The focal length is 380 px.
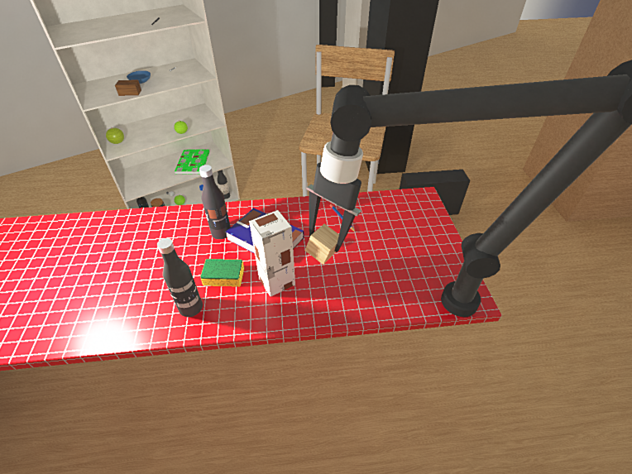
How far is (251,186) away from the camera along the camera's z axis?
256.4 centimetres

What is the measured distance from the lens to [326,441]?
1465 millimetres

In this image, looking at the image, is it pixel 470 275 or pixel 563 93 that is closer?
pixel 563 93

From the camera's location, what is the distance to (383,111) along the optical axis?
620 millimetres

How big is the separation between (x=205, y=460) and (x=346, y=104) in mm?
1392

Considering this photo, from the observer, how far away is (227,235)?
111.1 centimetres

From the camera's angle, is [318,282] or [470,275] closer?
[470,275]

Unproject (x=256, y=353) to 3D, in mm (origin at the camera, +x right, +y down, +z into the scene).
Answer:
(-269, 521, 1718)

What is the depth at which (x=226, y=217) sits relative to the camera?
1087 mm

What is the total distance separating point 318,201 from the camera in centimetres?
81.1

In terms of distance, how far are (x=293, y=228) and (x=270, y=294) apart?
224 mm

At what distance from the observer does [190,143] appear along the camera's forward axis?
2388 millimetres

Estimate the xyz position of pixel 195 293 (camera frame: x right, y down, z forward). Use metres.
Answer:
(-0.285, 0.133, 0.905)

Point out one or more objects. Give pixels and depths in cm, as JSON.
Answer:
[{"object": "bottle", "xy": [214, 204], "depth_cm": 102.9}, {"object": "block", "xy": [323, 243], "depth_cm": 83.1}, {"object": "box", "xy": [274, 251], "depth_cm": 87.7}, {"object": "sponge", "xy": [222, 272], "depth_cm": 98.8}]

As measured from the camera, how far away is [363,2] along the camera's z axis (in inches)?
96.04

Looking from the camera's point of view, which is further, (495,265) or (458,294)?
(458,294)

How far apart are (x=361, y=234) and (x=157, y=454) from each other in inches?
44.67

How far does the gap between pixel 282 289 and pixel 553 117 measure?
222.6cm
